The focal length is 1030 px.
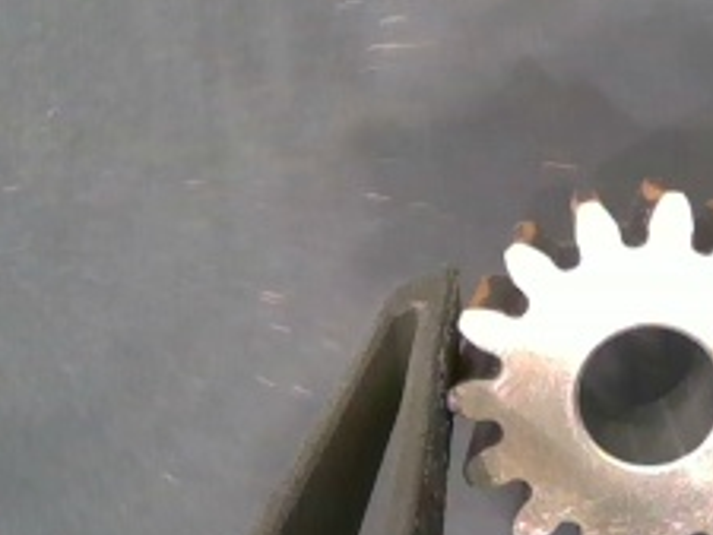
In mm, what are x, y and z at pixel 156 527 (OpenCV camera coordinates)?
(-31, 41, 167)

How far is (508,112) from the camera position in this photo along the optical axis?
0.151 meters

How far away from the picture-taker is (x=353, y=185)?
156 millimetres

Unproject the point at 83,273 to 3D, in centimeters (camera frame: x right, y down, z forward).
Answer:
(-4.0, 0.1, 16.4)

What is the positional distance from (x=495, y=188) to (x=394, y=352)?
5.4 cm

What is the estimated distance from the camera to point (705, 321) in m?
0.103

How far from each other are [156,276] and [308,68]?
0.039m

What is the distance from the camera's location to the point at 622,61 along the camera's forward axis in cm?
14.8

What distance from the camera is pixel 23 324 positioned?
16.7 cm

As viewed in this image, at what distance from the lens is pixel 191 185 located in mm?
160

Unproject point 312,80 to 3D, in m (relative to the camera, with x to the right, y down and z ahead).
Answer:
(-0.006, -0.027, 0.155)

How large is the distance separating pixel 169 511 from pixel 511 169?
0.075 meters

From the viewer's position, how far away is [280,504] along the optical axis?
0.087m

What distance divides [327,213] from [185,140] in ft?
0.076

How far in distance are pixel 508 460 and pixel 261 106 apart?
0.070 m

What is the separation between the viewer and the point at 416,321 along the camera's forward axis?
110mm

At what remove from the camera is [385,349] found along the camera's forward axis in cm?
10.4
